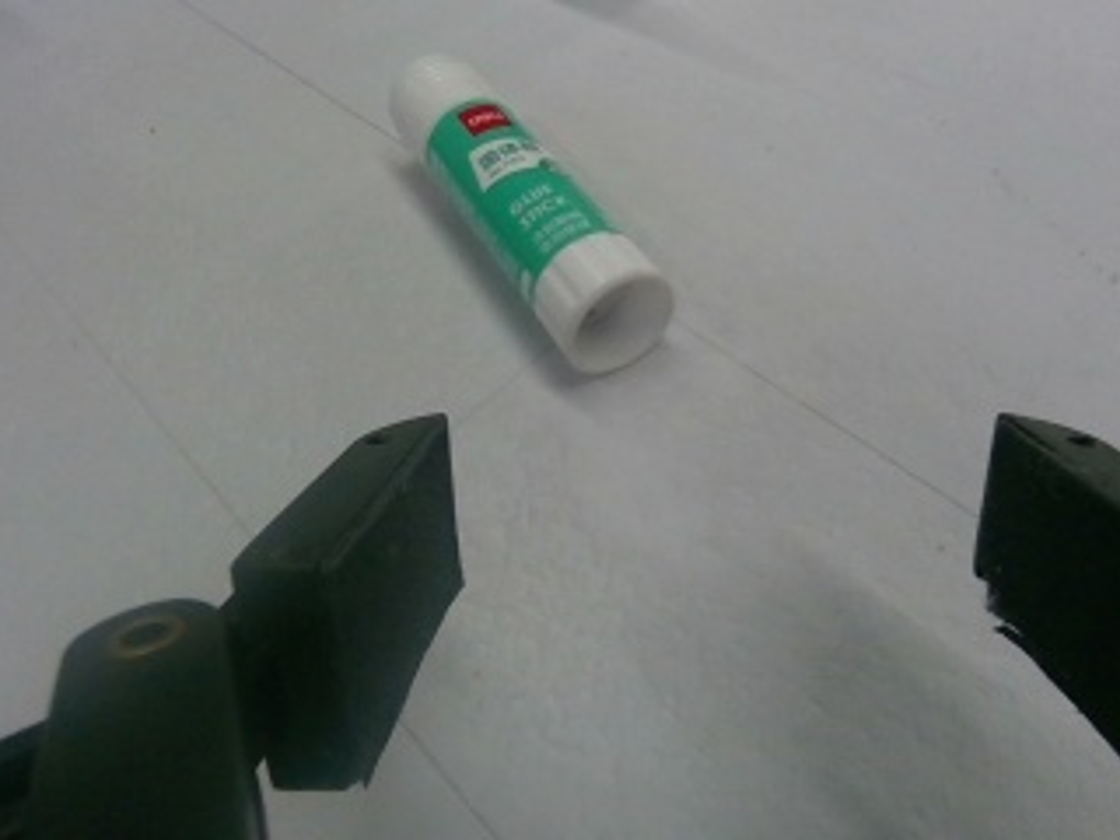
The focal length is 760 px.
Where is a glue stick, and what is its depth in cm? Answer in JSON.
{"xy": [596, 292], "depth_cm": 14.4}
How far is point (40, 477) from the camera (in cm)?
15.8
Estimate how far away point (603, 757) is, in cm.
12.2
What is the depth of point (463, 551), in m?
0.143
